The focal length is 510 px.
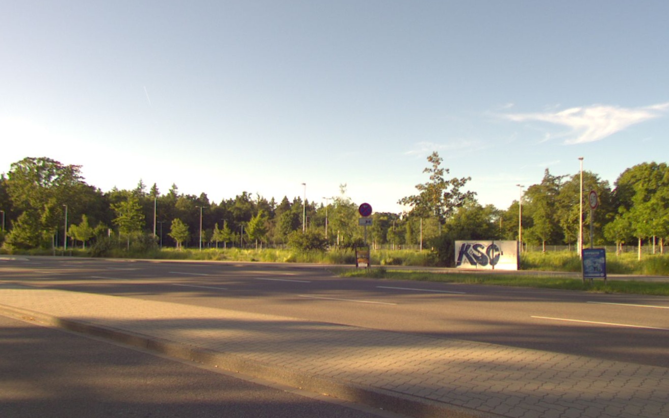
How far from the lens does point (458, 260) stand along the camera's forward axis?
86.6ft

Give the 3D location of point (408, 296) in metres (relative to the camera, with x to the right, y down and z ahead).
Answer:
(1.92, 2.22, 13.19)

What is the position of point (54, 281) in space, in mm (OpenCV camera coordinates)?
(-10995, 2750, 19553)

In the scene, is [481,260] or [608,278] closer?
[608,278]

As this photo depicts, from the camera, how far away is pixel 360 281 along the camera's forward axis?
64.4ft

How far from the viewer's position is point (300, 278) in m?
21.1

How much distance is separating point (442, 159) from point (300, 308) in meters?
19.6

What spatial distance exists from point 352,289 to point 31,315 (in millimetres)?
8749

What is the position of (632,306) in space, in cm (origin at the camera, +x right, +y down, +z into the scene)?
(642, 204, 1111)

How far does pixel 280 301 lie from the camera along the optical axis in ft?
40.7

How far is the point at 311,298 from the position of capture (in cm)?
1299

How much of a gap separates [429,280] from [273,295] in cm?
739

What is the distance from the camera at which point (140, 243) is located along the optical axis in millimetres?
46388

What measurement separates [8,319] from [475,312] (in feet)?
29.4

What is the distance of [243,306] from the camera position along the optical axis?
11144mm

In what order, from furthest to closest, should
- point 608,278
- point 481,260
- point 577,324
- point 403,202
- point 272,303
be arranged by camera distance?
point 403,202
point 481,260
point 608,278
point 272,303
point 577,324

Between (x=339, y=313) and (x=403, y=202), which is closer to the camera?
(x=339, y=313)

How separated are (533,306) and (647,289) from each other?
601 cm

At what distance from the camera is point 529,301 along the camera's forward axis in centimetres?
1210

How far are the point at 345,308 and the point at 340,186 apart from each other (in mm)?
45545

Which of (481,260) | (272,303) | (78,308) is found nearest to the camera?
(78,308)

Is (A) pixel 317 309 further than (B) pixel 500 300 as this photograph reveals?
No

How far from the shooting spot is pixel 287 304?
11.7 meters
